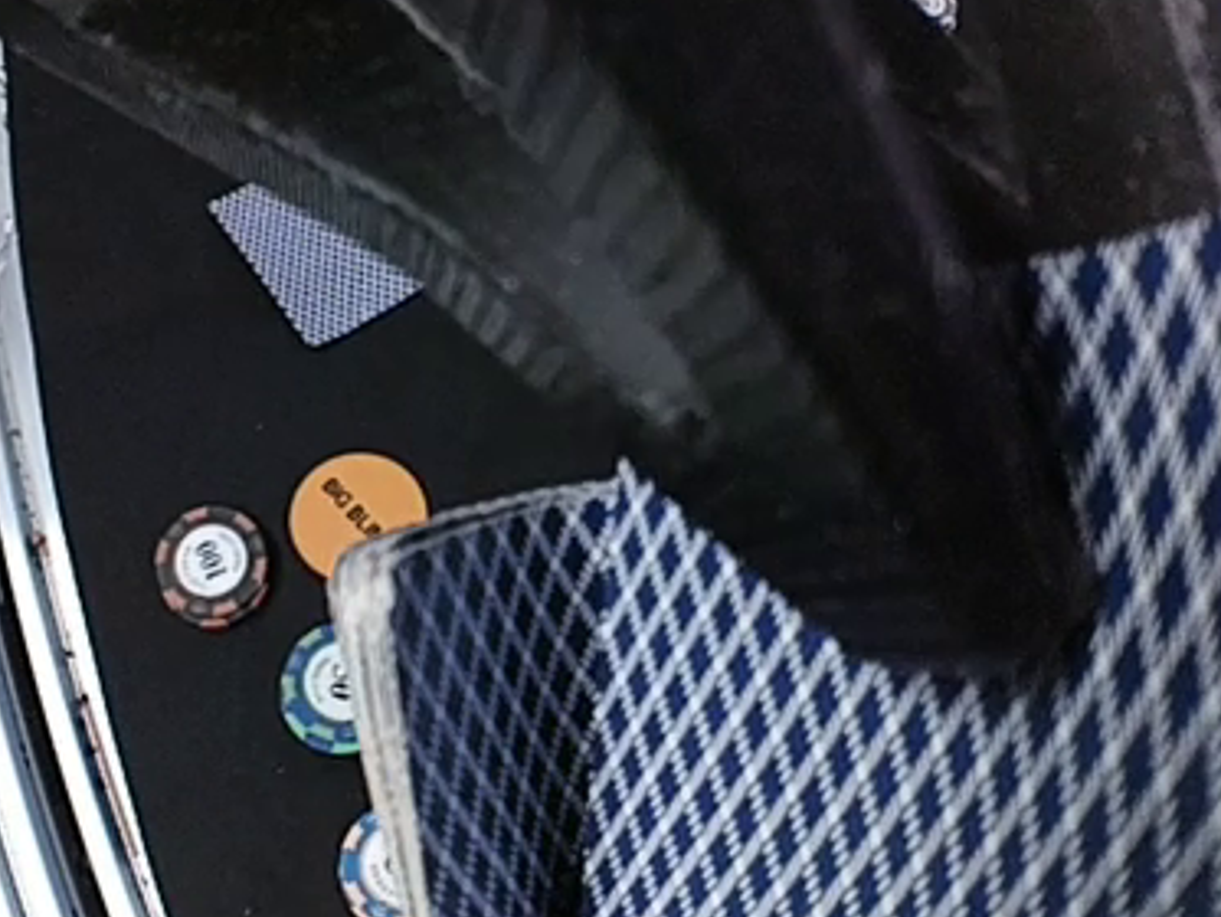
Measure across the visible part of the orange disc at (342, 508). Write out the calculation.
Actual size ≈ 4.7 cm
Edges: (293, 537), (406, 472)
Size in the image = √((406 − 293)² + (537 − 472)²) = 130 px
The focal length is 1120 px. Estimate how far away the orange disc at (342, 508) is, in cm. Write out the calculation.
Distance from the camera = focal length × actual size ÷ size in the image = 1120 × 4.7 ÷ 130 = 40.5 cm
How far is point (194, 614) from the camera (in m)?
0.354
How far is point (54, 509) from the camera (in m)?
0.368
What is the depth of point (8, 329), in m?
0.398
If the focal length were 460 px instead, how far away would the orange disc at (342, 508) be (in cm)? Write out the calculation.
Distance from the camera = focal length × actual size ÷ size in the image = 460 × 4.7 ÷ 130 = 16.6 cm
